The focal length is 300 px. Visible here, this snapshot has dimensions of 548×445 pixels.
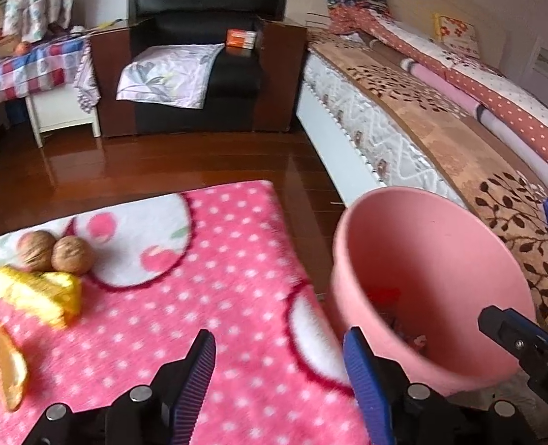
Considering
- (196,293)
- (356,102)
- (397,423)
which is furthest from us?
(356,102)

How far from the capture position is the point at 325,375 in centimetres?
18.2

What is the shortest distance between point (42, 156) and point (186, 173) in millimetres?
854

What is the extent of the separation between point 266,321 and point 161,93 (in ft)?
3.952

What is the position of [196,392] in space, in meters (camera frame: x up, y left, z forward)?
(-0.053, 0.025, 0.083)

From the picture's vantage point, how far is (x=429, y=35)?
1573mm

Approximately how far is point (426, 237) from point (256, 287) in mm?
233

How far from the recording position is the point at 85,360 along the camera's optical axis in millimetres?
172

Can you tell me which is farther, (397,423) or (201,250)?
(201,250)

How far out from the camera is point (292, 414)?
16.8cm

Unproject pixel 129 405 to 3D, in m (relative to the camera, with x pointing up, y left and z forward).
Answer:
(-0.047, 0.039, 0.063)

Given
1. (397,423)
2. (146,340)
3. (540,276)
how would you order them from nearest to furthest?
(397,423) → (146,340) → (540,276)

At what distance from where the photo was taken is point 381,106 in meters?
0.701

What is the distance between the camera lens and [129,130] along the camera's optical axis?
1279mm

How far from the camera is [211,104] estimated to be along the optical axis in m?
1.264

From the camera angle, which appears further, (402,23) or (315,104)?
(402,23)

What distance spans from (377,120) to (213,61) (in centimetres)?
78.9

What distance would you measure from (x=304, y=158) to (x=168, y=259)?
1156 mm

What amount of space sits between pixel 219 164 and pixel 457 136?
922 millimetres

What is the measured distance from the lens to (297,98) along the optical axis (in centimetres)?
138.3

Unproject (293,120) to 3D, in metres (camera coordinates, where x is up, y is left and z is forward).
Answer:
(0.508, -0.093, 1.441)

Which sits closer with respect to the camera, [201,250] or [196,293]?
[196,293]

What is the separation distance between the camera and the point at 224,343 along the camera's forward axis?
200 mm
